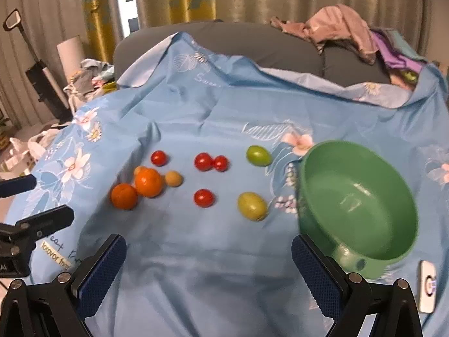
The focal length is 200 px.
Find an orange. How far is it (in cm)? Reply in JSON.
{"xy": [125, 197], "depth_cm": 28.0}
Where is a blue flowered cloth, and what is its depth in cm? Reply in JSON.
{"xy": [209, 293], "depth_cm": 20.3}
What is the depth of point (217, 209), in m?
0.29
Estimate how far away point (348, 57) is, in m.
0.45
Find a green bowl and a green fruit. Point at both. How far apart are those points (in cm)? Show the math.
Green bowl: pixel (356, 207), depth ≈ 26.4 cm
Green fruit: pixel (252, 206), depth ≈ 26.0 cm
Difference in the image plane ≈ 18.9 cm
Depth difference = 26.4 - 26.0 = 0.4 cm
Straight-line distance = √(difference in the image plane² + depth difference²) = √(18.9² + 0.4²) = 18.9 cm
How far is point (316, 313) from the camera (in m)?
0.17
